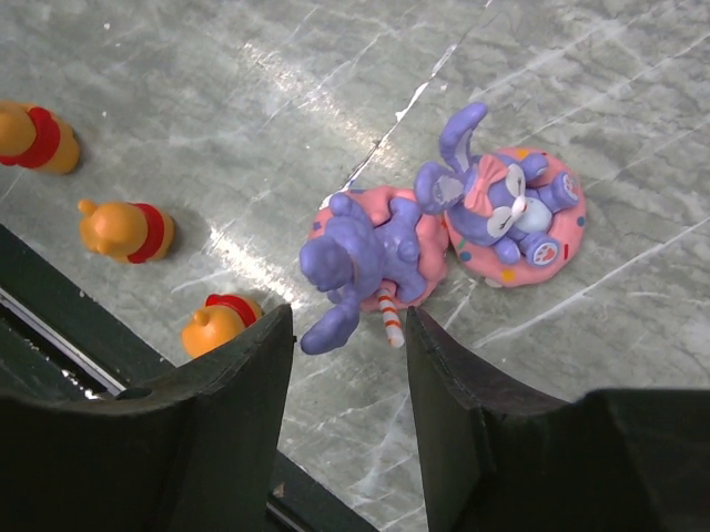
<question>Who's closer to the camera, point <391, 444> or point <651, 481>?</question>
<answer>Point <651, 481>.</answer>
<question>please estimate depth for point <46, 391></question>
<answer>About 0.229 m.</answer>
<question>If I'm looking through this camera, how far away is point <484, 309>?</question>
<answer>About 0.211 m.</answer>
